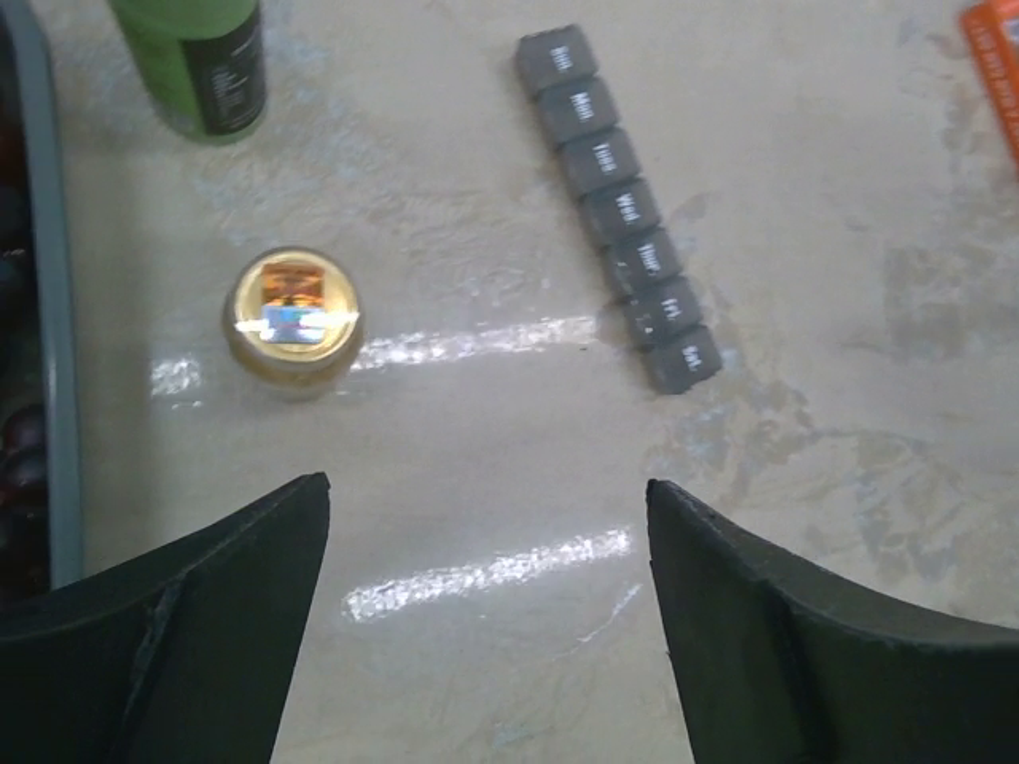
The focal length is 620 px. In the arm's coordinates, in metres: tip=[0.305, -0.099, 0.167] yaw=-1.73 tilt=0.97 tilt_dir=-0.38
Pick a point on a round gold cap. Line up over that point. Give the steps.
Round gold cap: pixel (292, 317)
Going straight down, the gripper lands at: (397, 466)
Error right in the image ≈ -0.047 m
Error up in the image ≈ 0.051 m
Image right, in the arm's axes = (cos(yaw), sin(yaw)) = (cos(-1.73), sin(-1.73)) = (-0.159, -0.987)
Image up, in the arm's axes = (-sin(yaw), cos(yaw)) = (0.987, -0.159)
Move = error right × image right + error up × image up = -0.047 × (-0.159, -0.987) + 0.051 × (0.987, -0.159) = (0.058, 0.038) m
New position = tip + move = (0.305, -0.099) + (0.058, 0.038) = (0.363, -0.061) m
Distance to move = √(0.058² + 0.038²) = 0.069 m
Lined up before the move (within 0.02 m)? 0.069 ≥ 0.02, so no
